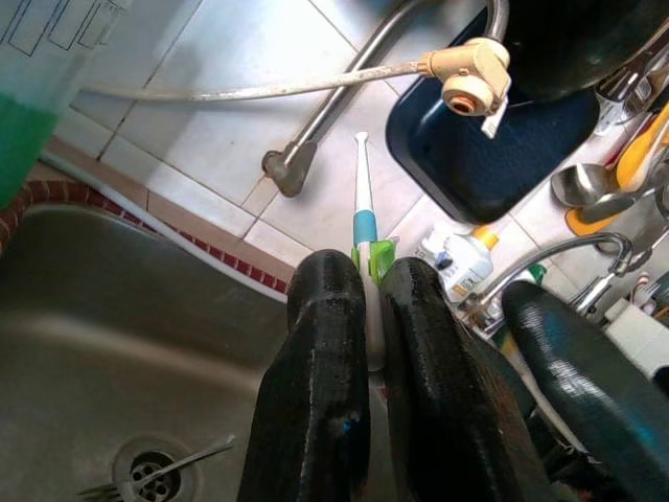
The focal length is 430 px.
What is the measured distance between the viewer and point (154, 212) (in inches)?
17.25

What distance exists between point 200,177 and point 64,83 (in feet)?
0.797

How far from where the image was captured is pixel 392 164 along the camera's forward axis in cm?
58.7

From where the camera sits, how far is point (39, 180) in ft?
1.121

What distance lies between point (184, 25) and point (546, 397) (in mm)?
445

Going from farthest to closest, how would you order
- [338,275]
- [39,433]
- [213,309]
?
[213,309] > [39,433] > [338,275]

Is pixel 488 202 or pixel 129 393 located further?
pixel 488 202

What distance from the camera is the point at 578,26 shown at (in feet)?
1.308

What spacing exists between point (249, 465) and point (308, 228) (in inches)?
21.00

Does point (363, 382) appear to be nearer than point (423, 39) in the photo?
Yes

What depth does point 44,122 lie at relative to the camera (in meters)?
0.257

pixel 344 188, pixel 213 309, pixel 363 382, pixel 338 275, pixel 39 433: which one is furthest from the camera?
pixel 344 188

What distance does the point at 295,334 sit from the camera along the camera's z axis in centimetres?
7.3

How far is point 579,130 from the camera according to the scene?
0.593 m

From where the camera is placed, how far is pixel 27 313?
15.00 inches

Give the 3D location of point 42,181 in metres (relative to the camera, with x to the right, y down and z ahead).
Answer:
(-0.242, -0.058, 0.343)

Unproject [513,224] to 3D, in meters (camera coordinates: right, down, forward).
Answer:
(0.308, -0.049, 0.730)

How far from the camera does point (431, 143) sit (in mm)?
542

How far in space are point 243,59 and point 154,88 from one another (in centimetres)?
9.6

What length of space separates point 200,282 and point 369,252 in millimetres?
380

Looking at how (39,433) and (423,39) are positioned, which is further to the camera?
(423,39)

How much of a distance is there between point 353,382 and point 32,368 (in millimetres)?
430

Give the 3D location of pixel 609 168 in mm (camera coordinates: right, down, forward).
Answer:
(442, -135, 675)
